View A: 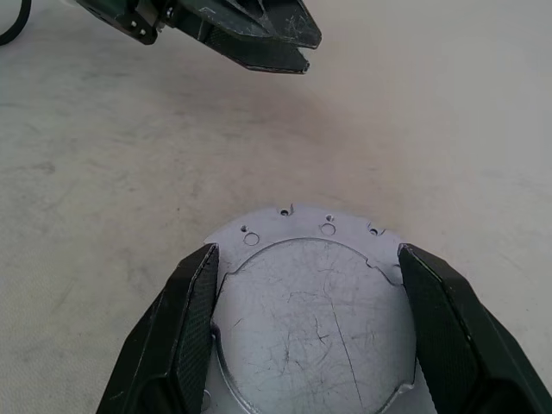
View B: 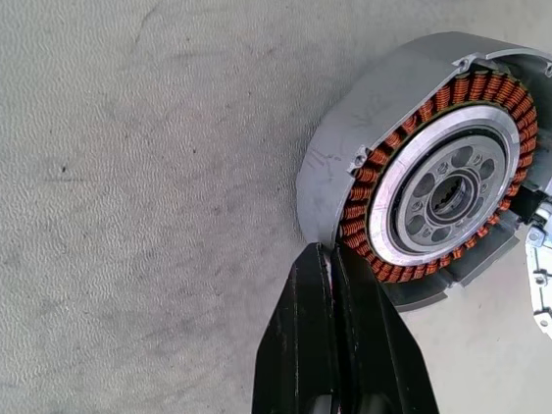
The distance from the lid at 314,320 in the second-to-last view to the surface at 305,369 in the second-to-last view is 1.3 cm.
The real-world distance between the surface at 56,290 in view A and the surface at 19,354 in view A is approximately 2.2 cm.
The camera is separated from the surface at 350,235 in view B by 10.7 cm.
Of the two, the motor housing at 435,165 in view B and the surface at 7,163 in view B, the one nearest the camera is the surface at 7,163 in view B.
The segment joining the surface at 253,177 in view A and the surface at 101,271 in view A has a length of 7.3 cm.
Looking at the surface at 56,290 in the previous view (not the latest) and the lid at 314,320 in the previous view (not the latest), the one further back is the surface at 56,290 in the previous view (not the latest).
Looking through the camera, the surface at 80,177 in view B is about 9.1 cm away.
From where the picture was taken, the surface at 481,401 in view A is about 6.4 cm away.
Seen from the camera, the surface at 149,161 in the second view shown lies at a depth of 9.7 cm.
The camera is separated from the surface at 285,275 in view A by 10.2 cm.
